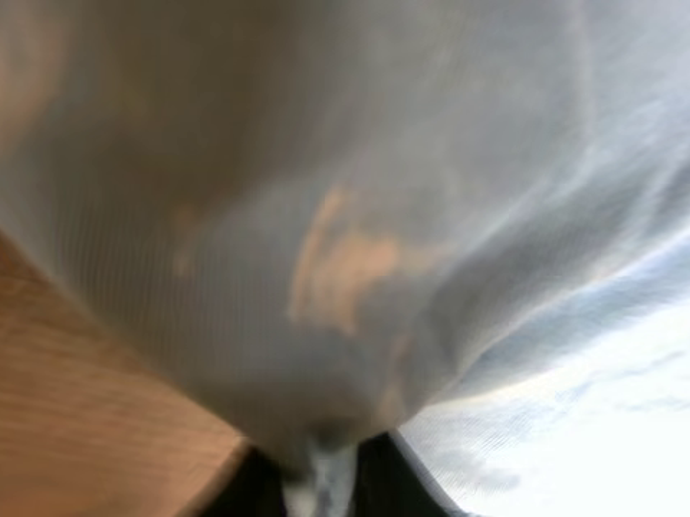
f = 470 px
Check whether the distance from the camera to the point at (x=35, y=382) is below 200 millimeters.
Yes.
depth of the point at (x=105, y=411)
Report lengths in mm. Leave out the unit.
87
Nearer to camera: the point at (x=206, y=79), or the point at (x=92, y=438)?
point at (x=206, y=79)
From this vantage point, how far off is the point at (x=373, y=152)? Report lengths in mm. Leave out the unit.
75
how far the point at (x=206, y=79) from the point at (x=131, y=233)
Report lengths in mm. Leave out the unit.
27
